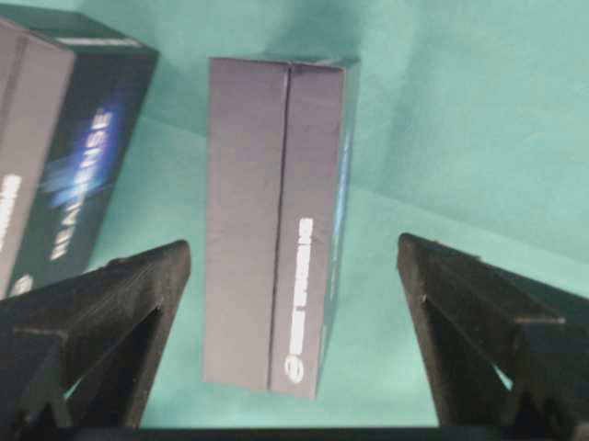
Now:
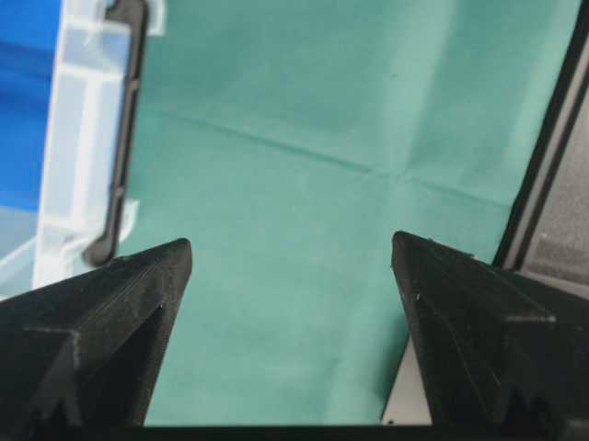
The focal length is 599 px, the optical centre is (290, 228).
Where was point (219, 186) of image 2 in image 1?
out of view
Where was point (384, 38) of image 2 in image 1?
out of view
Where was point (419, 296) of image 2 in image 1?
on the gripper
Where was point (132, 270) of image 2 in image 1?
on the gripper
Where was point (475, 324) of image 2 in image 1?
on the gripper
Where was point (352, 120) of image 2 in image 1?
out of view
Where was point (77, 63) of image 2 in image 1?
out of view
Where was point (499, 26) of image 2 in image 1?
out of view
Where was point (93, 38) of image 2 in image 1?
out of view
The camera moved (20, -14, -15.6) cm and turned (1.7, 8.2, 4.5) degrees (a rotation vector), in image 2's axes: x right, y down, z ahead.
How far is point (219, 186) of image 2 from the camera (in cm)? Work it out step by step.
In image 1: out of view, so can't triangulate
Estimated depth ≈ 43.1 cm
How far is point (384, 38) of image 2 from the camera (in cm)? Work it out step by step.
In image 1: out of view, so can't triangulate
Estimated depth ≈ 40.1 cm
